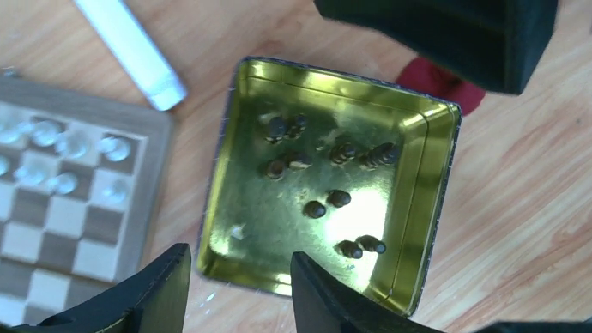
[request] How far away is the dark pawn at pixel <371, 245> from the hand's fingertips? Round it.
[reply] About 19 cm
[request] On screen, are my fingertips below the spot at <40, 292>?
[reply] No
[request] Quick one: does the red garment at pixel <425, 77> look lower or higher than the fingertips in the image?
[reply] Higher
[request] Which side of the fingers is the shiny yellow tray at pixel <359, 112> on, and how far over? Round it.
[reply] 10 cm right
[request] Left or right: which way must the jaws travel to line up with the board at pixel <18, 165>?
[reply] Left
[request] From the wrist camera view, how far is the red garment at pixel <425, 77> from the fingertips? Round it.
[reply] About 27 cm
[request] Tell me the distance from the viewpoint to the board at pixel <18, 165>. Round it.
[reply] About 30 cm
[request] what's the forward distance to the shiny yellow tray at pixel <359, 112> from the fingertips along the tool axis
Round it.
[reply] About 19 cm
